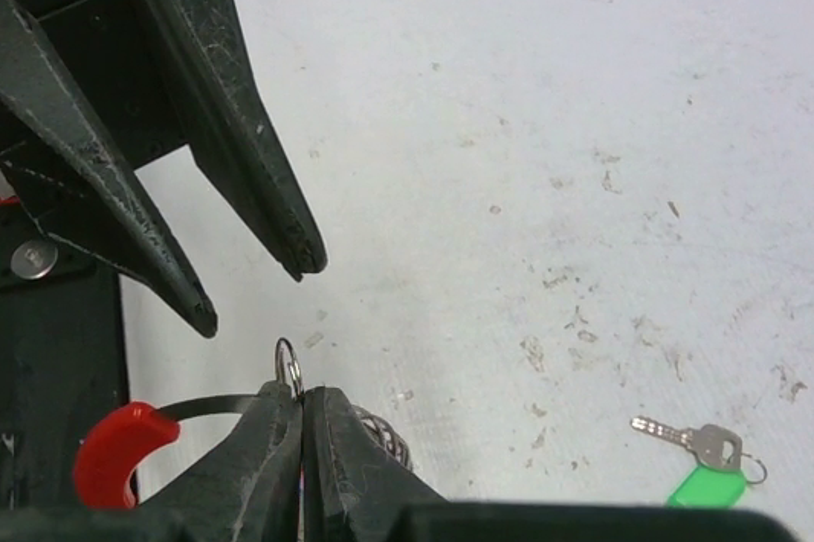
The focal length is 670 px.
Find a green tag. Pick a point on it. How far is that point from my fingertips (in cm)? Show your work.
Where the fingertips would meet: pixel (300, 402), depth ≈ 14.9 cm
Green tag: pixel (712, 489), depth ≈ 32.5 cm
Ahead = object depth - fingertip depth = 32.5 - 14.9 = 17.6 cm
Right of the fingertips ≈ 20.0 cm
Down from the fingertips ≈ 6.5 cm
Total distance = sqrt(ahead^2 + right^2 + down^2) = sqrt(17.6^2 + 20.0^2 + 6.5^2) = 27.4 cm
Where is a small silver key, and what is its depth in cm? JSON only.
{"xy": [712, 443], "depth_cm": 33.6}
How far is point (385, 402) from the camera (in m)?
0.362
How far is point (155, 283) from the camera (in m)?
0.150
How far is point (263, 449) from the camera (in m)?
0.103
